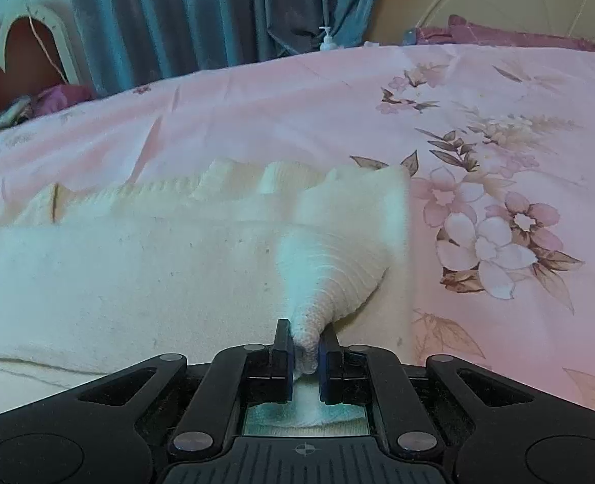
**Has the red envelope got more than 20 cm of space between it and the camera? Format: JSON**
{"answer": null}

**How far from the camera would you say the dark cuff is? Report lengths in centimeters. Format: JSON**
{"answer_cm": null}

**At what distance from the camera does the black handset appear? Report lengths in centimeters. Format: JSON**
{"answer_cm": null}

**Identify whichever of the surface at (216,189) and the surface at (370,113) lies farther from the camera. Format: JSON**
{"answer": "surface at (370,113)"}

